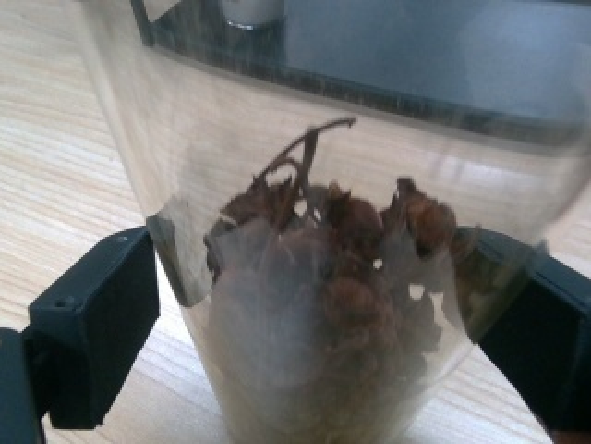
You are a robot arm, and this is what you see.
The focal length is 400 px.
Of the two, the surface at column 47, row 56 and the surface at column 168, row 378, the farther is the surface at column 47, row 56.
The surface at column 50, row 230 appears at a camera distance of 18 cm.
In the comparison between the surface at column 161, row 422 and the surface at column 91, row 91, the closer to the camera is the surface at column 161, row 422.
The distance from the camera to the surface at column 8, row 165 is 21 cm.
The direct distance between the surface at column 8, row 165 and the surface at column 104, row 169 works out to 6 cm.
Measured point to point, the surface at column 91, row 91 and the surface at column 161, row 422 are 22 cm apart.
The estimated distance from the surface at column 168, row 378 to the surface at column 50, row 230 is 10 cm.
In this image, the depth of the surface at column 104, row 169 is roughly 21 cm.
